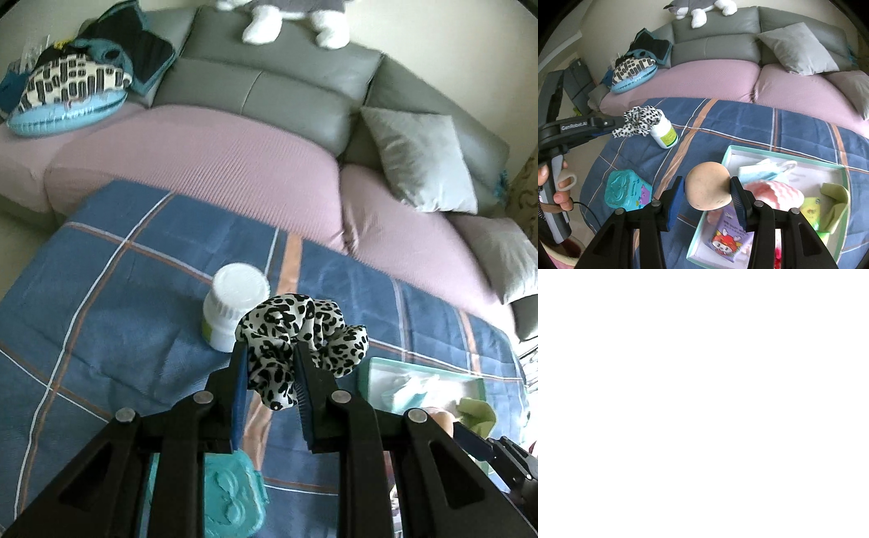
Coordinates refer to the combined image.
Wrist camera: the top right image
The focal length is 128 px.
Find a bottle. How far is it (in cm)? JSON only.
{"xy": [664, 132], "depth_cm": 28.8}
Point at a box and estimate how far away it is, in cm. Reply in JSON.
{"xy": [730, 153], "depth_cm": 26.6}
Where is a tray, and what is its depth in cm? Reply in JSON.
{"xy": [783, 155], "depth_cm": 21.2}
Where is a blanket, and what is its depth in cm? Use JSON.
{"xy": [745, 124], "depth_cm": 31.7}
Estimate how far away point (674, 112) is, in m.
0.418
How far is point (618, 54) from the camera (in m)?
1.149
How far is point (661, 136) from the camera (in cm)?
29.0
